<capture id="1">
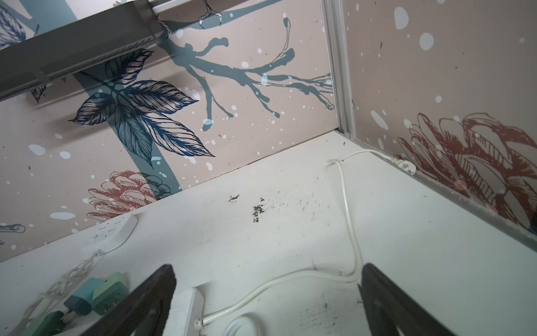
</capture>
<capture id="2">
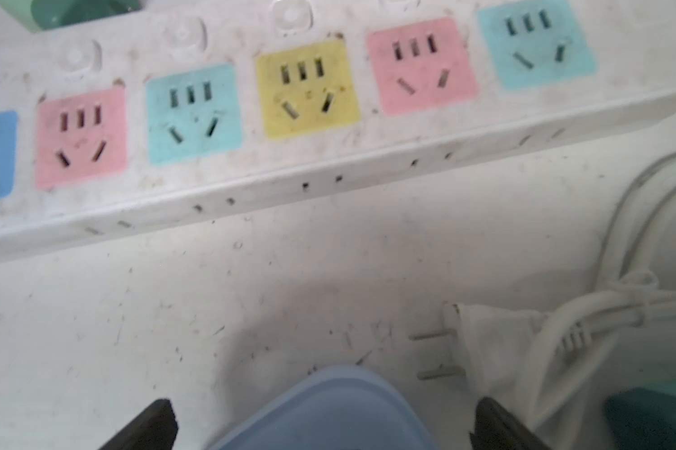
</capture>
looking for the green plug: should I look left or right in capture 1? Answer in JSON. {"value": "left"}
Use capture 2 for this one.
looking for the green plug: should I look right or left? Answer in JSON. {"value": "left"}
